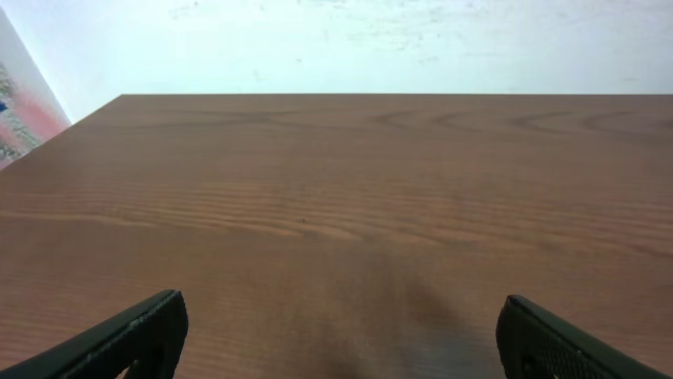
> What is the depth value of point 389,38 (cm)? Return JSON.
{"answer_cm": 56.3}
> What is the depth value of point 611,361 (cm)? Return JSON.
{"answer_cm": 6.0}
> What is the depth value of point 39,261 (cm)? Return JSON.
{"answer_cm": 32.9}
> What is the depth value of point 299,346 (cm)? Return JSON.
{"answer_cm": 24.8}
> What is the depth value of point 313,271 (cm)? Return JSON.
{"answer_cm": 30.1}
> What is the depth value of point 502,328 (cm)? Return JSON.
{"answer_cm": 9.4}
